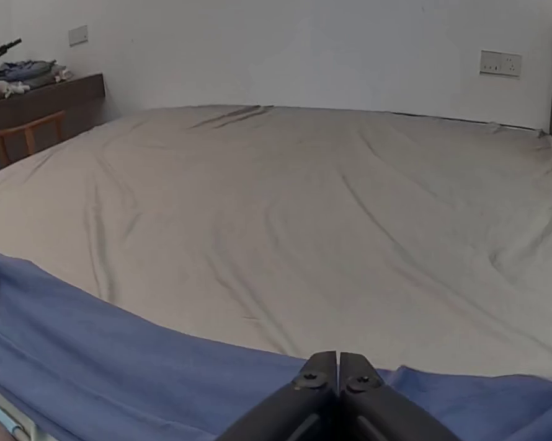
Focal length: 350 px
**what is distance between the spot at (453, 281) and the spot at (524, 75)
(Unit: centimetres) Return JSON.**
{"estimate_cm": 122.3}

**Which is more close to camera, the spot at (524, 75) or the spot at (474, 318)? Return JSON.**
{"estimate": "spot at (474, 318)"}

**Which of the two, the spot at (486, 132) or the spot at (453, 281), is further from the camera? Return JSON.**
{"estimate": "spot at (486, 132)"}

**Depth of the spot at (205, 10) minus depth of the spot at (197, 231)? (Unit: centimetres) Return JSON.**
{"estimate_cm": 82.4}

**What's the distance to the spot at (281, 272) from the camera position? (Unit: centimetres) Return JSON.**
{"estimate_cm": 46.9}

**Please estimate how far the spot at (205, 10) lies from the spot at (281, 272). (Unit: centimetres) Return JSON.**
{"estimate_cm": 142.7}

